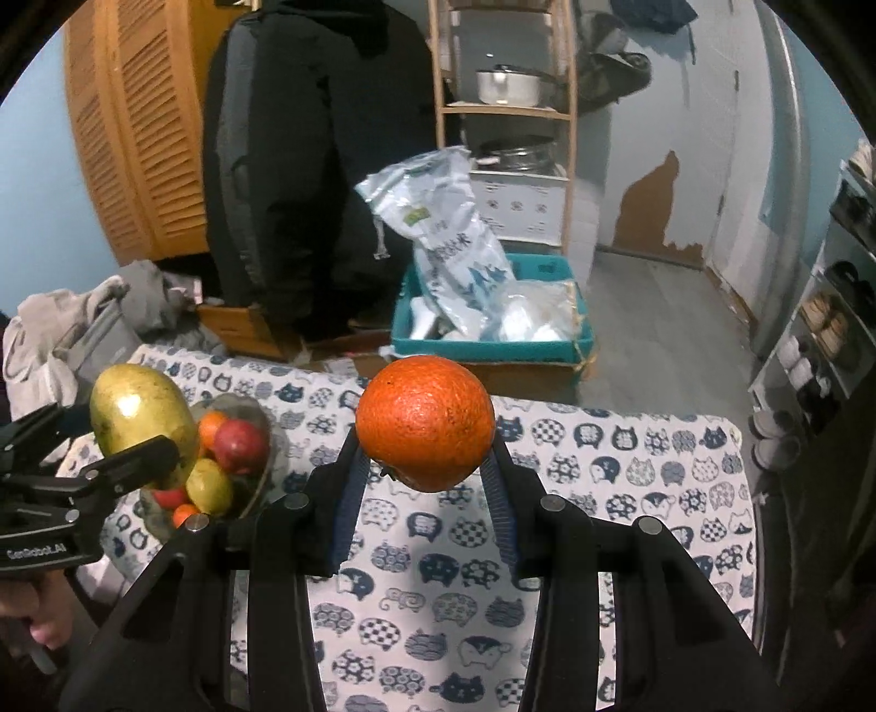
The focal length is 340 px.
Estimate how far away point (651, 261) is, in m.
1.357
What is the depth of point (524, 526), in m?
0.068
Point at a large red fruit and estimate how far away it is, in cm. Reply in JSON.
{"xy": [241, 446], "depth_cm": 33.9}
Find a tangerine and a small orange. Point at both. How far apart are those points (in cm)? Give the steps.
Tangerine: at (424, 416), depth ≈ 9.0 cm
Small orange: at (208, 424), depth ≈ 37.8 cm
Gap in the image plane ≈ 29.7 cm
Depth gap = 37.8 - 9.0 = 28.8 cm
Distance = √(gap in the image plane² + depth gap²) = √(29.7² + 28.8²) = 41.4 cm
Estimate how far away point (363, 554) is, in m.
0.304
